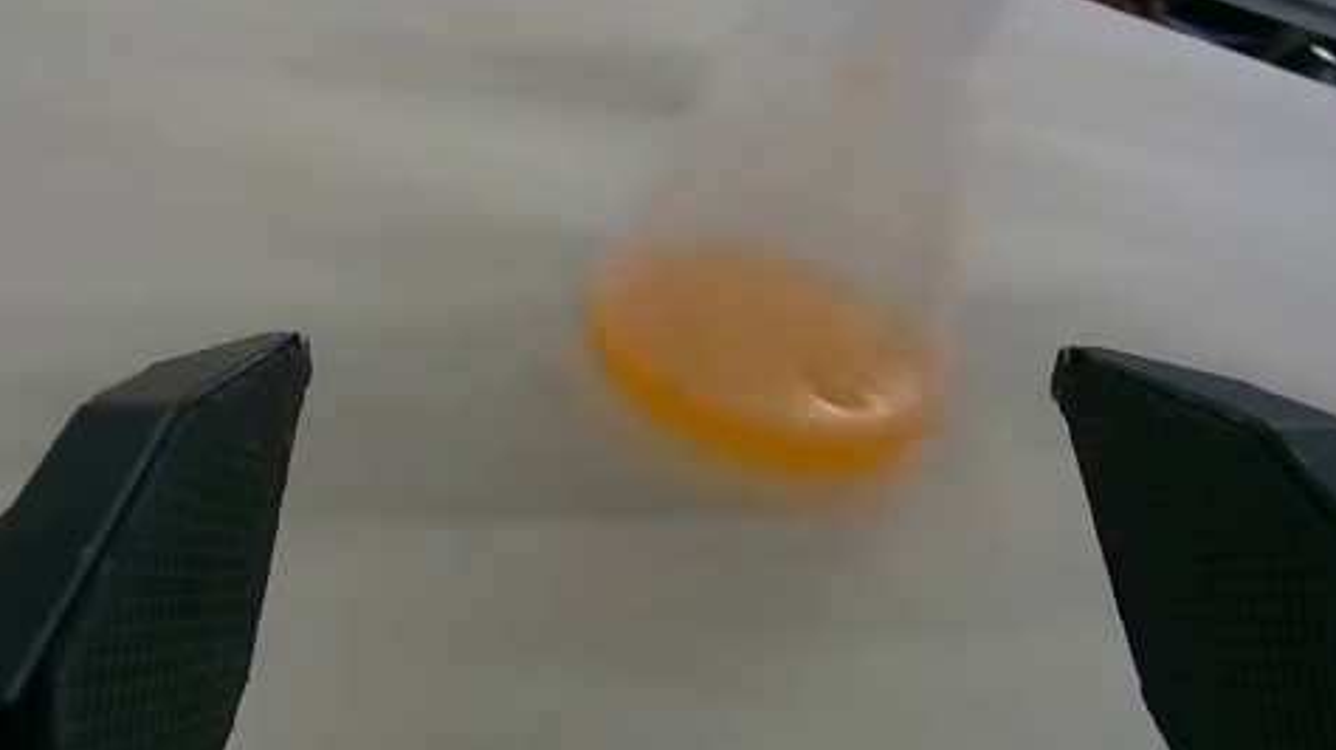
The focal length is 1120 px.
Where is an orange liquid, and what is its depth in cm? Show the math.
Location: (770, 362)
Edge pixels: (589, 302), (929, 415)
Size in pixels = √((929 − 589)² + (415 − 302)²) = 358 px
Physical size ≈ 8.2 cm
Depth = focal length × physical size / size in pixels = 1120 × 8.2 / 358 = 25.7 cm
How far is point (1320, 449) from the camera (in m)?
0.071
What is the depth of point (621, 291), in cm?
26.4
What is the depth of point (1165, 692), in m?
0.082
